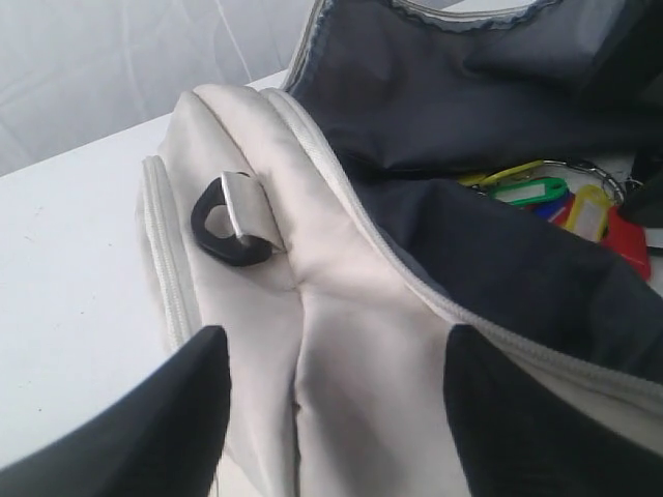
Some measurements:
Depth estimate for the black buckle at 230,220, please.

About 20.2 centimetres.

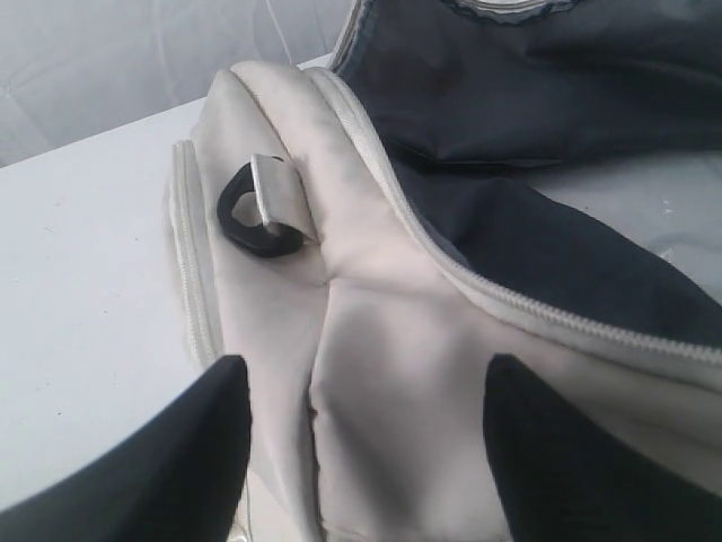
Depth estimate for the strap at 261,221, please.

About 19.6 centimetres.

